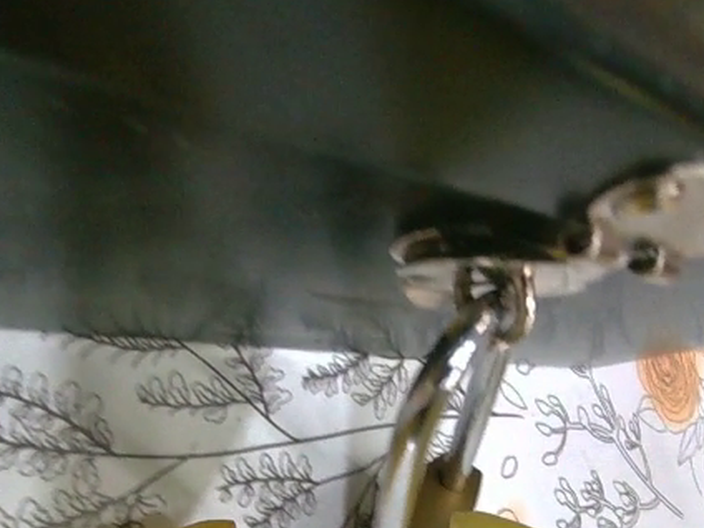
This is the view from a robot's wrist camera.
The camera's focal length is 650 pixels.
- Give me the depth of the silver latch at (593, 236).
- 57 millimetres.
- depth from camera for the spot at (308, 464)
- 114 millimetres.
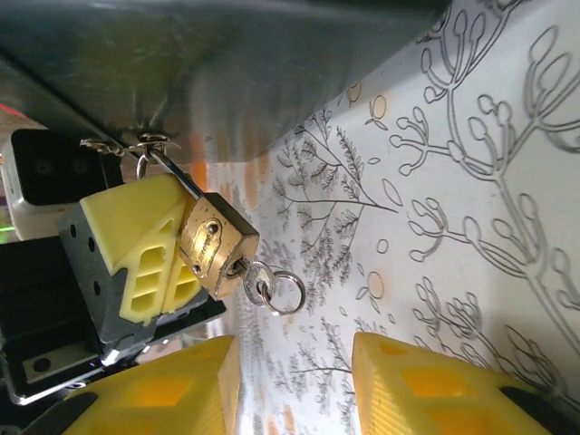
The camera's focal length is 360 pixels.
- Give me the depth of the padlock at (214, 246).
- 120 millimetres.
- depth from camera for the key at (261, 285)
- 117 millimetres.
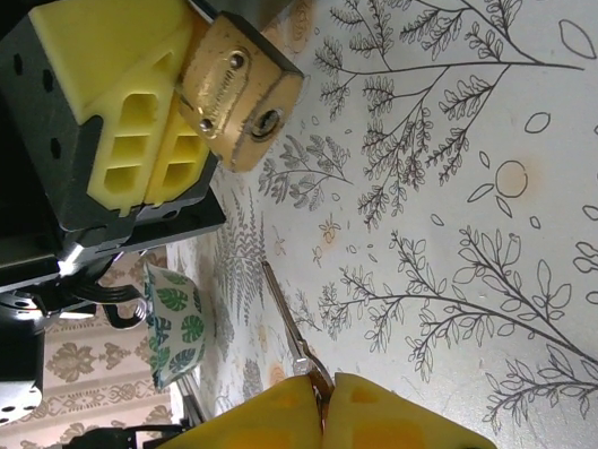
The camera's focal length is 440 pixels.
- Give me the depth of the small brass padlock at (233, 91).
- 105 millimetres.
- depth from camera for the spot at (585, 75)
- 84 millimetres.
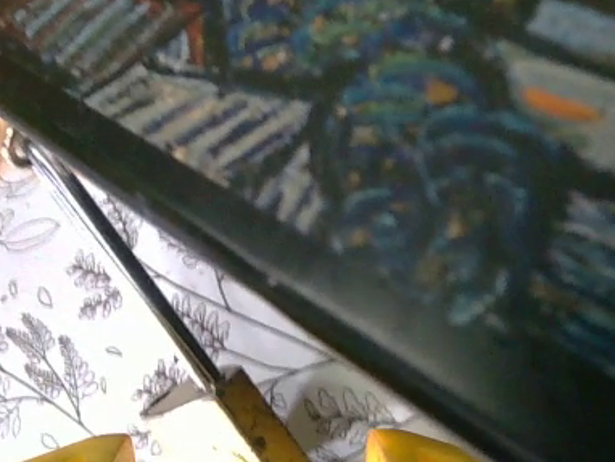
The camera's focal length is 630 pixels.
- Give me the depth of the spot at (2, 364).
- 160 millimetres.
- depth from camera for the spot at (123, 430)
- 140 millimetres.
